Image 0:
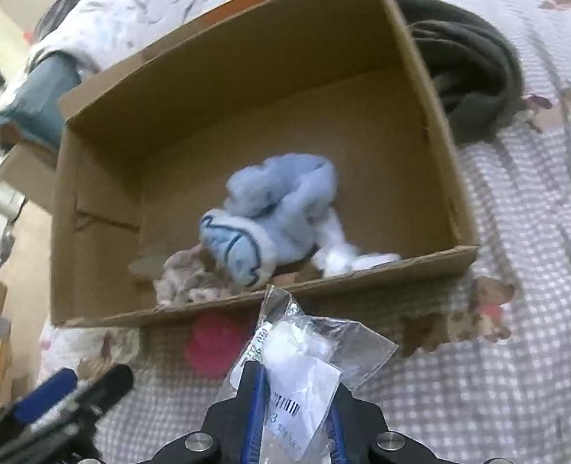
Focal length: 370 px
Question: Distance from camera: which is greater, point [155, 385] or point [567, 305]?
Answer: point [155, 385]

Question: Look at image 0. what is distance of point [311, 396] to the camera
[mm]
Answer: 106

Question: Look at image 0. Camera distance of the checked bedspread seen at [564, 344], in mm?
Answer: 144

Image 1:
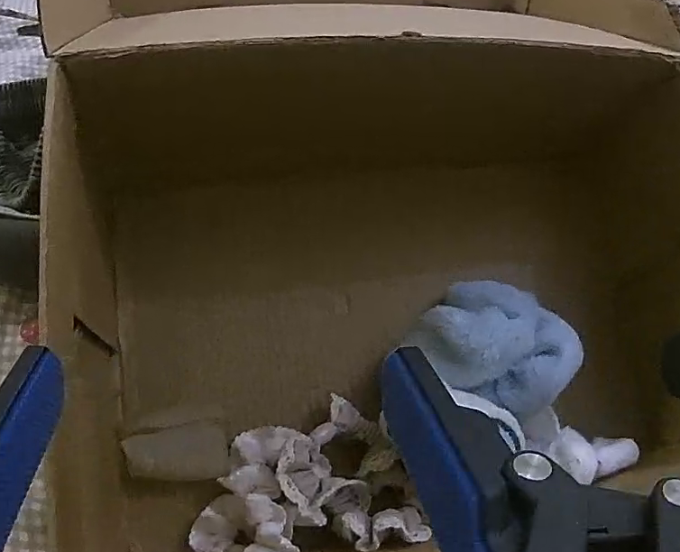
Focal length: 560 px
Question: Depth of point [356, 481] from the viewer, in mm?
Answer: 221

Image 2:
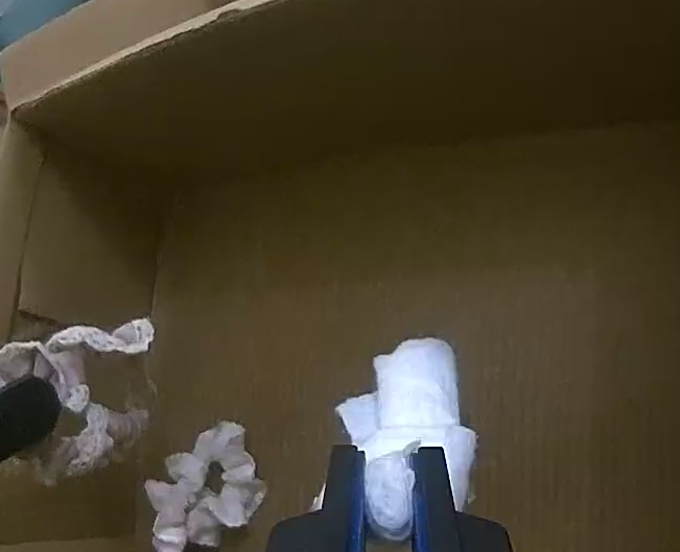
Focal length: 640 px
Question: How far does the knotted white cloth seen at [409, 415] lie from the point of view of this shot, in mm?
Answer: 153

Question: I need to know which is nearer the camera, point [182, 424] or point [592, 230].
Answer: point [592, 230]

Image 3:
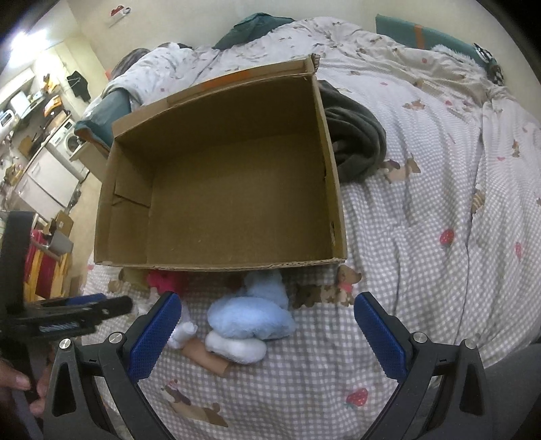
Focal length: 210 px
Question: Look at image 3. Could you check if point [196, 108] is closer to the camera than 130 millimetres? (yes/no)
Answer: no

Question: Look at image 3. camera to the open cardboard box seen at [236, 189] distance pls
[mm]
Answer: 271

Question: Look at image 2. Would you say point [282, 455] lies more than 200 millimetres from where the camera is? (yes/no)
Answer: yes

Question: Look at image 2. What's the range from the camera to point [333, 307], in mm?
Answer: 264

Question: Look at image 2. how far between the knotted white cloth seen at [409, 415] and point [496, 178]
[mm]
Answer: 124

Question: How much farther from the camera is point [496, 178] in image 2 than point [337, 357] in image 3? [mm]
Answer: 88

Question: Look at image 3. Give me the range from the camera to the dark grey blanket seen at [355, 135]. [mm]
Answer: 233

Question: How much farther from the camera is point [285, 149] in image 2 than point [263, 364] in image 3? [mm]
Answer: 109

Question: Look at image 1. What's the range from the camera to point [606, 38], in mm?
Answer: 222

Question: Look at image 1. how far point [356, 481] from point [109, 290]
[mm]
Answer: 133

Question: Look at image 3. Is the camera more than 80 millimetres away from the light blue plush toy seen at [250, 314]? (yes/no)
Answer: yes

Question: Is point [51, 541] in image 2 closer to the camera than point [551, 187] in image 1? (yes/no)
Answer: yes

